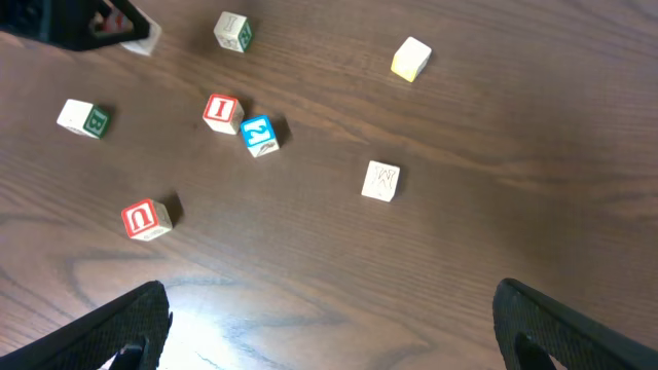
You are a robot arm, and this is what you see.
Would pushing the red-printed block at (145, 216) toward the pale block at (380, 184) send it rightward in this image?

yes

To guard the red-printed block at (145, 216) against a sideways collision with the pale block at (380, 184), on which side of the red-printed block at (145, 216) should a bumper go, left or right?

right

